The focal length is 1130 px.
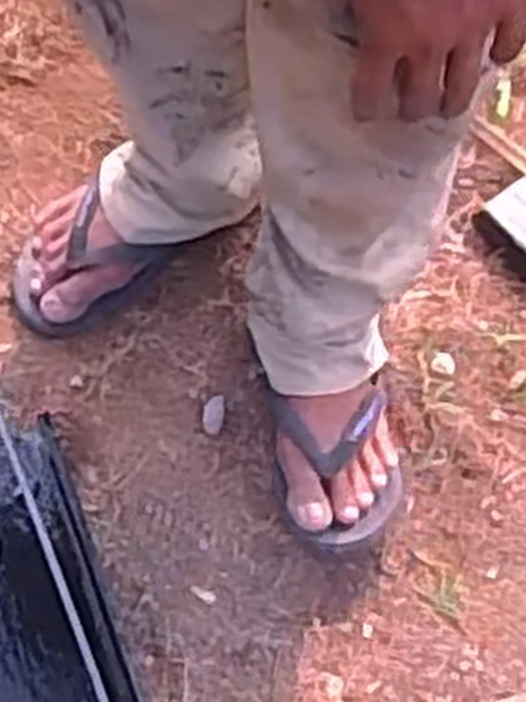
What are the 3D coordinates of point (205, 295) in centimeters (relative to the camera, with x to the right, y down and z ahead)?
(-5.2, -4.8, 101.5)

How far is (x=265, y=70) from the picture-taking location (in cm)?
76.0

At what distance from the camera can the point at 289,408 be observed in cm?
90.7

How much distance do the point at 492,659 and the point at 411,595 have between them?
81mm

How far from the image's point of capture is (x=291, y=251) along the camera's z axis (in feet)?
2.893

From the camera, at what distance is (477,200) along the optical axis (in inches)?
41.88

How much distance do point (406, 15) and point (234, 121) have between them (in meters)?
0.386

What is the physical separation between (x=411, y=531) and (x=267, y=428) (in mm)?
150

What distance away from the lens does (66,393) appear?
38.10 inches

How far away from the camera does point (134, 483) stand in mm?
944

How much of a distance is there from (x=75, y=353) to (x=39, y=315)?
0.045 m

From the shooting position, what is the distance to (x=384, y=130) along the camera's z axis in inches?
27.56

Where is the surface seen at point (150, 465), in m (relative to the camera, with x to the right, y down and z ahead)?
(-0.096, 0.097, 0.954)

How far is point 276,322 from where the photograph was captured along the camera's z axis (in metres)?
0.885

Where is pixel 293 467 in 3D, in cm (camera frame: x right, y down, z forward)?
(2.4, 9.2, 89.1)

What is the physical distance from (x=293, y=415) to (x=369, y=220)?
0.575 ft

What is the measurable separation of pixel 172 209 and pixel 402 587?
37.2 cm

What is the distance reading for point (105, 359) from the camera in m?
0.986
